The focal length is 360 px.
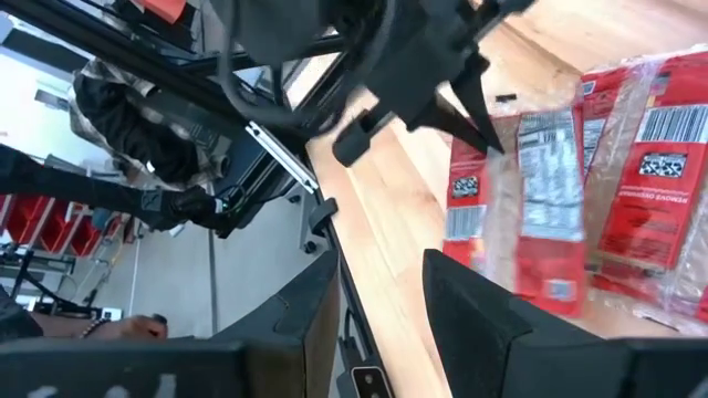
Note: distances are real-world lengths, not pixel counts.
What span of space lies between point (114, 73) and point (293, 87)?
95.5cm

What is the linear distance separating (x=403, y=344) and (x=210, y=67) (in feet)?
1.438

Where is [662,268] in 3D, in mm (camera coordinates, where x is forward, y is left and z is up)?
(232, -206, -44)

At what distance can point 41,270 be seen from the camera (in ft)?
11.757

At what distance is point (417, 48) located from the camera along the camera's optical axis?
0.208 metres

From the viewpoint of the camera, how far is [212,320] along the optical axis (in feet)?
7.427

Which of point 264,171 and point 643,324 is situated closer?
point 643,324

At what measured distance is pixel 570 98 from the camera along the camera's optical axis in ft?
1.082

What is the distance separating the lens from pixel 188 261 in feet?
9.251

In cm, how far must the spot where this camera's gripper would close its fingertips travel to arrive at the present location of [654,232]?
22.9

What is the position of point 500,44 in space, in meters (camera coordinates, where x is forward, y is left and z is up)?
(0.405, -0.173, 0.178)

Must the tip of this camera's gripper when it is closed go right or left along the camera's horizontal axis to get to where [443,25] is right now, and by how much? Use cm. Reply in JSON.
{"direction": "right", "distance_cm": 4.3}

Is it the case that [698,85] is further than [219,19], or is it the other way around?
[698,85]

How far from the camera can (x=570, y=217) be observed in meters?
0.271

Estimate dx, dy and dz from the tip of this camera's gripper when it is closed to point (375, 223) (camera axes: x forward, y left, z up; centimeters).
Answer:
(34.8, -2.3, -1.1)

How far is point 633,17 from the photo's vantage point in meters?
0.314

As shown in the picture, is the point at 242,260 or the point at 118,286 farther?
the point at 118,286

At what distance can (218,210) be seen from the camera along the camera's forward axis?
0.710 meters

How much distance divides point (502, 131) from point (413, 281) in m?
0.181

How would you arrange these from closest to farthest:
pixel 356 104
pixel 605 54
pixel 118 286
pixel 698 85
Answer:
pixel 698 85
pixel 605 54
pixel 356 104
pixel 118 286

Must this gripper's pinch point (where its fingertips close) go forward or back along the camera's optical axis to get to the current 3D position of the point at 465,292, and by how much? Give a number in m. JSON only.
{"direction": "back", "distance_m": 0.034}

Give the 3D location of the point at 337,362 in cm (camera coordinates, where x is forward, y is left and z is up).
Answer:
(37.8, 1.2, -17.2)

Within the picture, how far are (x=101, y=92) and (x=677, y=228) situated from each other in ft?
5.160

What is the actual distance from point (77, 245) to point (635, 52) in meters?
4.856

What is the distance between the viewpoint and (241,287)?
2140 millimetres

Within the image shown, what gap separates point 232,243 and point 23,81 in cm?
264.6

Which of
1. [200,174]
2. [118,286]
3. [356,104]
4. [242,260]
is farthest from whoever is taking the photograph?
[118,286]
